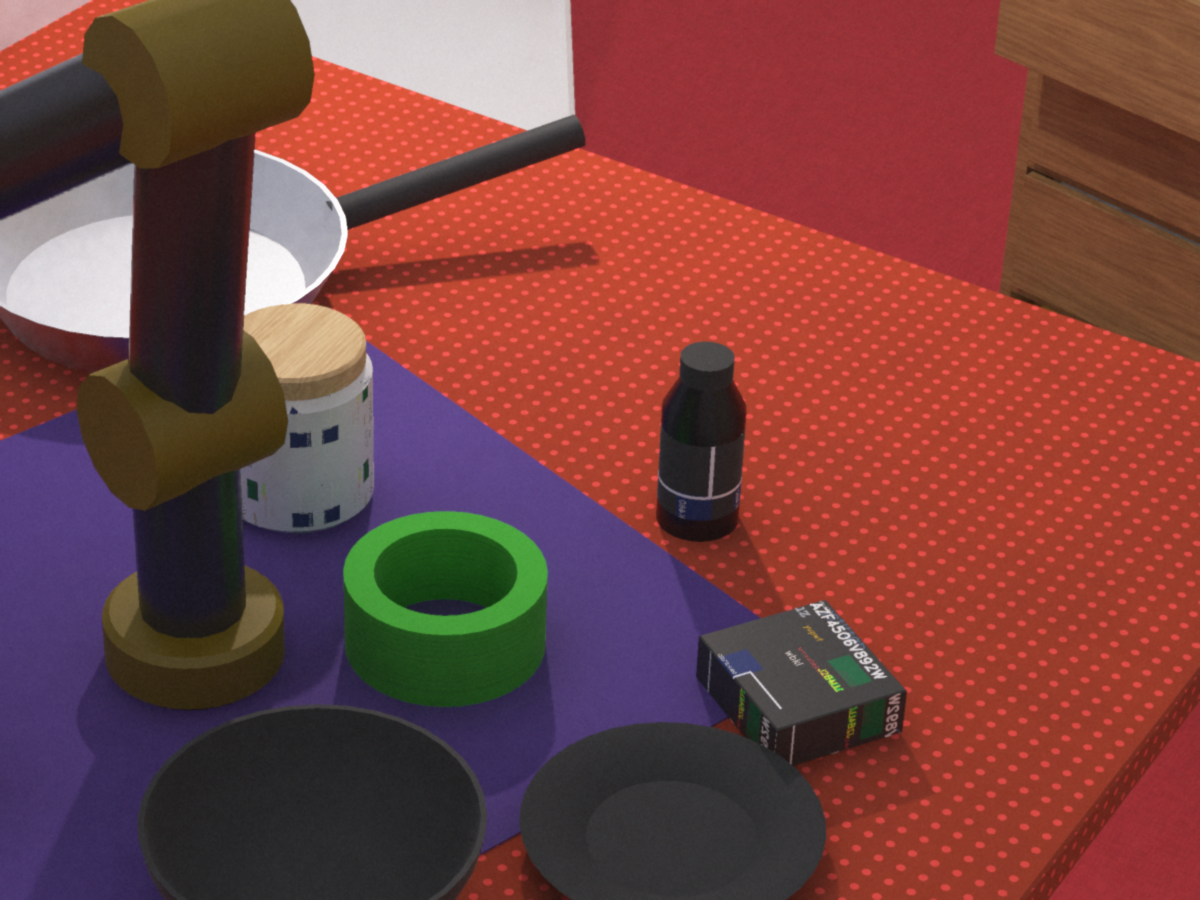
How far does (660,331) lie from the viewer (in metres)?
1.897

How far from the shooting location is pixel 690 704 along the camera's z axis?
1.599 metres

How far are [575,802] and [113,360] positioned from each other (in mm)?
465

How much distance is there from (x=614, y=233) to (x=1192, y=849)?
1.065 meters

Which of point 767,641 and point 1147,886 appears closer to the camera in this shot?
point 767,641

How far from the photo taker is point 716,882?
1.482 meters

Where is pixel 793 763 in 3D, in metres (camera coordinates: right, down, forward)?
(0.099, 0.161, 1.559)

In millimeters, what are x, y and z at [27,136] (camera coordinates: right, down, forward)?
(-263, -144, 1398)

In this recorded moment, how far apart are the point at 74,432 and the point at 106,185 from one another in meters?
0.250

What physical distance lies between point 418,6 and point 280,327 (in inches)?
56.93

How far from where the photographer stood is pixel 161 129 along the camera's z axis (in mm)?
1356

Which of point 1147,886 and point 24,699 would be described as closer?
point 24,699

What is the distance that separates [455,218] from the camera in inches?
78.81

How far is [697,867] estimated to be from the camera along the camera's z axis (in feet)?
4.890

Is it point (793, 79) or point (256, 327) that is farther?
point (793, 79)

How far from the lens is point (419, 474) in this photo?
1.761 metres

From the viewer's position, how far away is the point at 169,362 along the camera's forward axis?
57.87 inches
